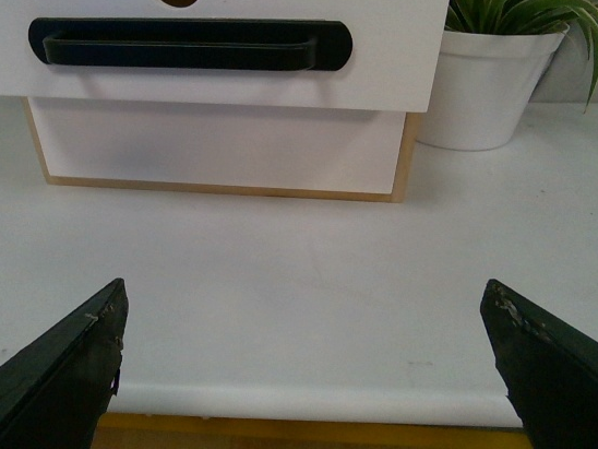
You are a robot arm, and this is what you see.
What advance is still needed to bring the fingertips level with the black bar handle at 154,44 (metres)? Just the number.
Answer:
0.205
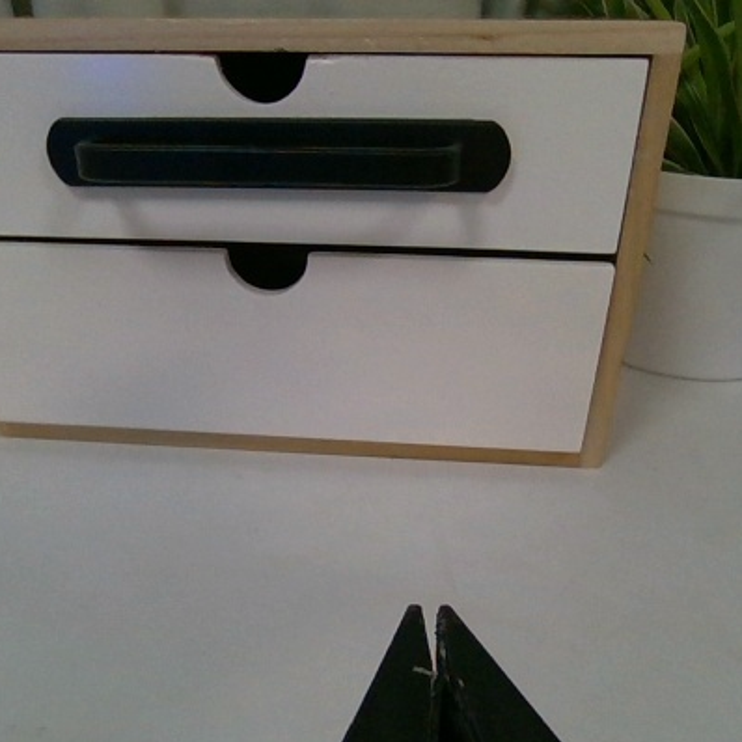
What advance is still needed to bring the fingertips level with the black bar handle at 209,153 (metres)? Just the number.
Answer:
0.250
